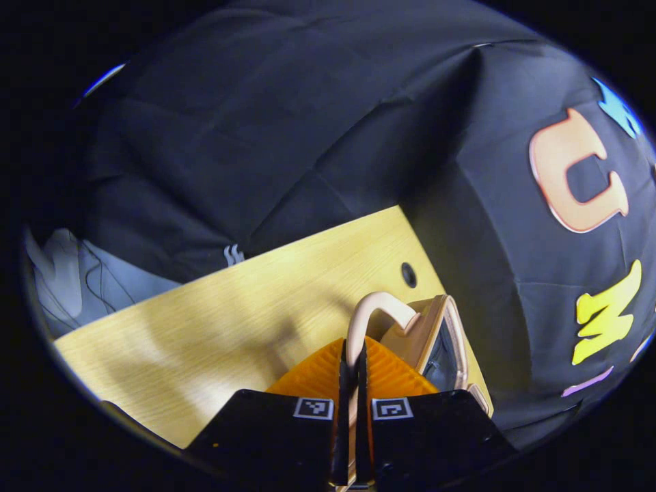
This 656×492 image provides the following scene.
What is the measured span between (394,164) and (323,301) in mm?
352

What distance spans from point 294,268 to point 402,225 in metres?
0.290

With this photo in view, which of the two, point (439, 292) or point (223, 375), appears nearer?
point (223, 375)

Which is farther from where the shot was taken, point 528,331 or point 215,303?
point 528,331

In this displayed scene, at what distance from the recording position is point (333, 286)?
219 mm

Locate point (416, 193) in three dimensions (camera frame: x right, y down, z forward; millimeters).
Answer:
(180, -126, 409)

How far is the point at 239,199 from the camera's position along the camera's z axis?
487 millimetres

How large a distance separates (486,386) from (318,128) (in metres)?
0.963

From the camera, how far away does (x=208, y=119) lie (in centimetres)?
29.3

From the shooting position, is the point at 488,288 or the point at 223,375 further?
the point at 488,288

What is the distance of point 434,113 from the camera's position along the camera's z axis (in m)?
0.305

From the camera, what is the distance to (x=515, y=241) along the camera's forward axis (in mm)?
309

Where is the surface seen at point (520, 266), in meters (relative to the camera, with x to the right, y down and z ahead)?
(0.391, 0.049, 0.314)

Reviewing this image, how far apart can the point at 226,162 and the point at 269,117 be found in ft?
0.469

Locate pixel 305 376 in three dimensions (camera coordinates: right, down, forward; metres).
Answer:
(-0.014, 0.073, 0.090)

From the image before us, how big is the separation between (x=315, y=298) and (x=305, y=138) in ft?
1.097

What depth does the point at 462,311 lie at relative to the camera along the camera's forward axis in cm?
42.7

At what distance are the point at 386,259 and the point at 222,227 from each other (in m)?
0.473

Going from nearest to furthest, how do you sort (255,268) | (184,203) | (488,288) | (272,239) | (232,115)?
(255,268), (232,115), (488,288), (184,203), (272,239)

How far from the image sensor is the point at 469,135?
11.61 inches

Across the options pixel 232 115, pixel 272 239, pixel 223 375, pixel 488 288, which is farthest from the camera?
pixel 272 239

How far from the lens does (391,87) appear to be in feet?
0.903

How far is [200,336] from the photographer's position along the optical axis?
118 millimetres
